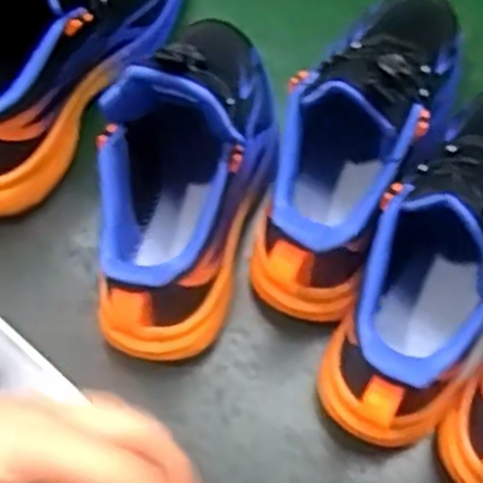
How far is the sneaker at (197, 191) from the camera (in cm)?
49.4
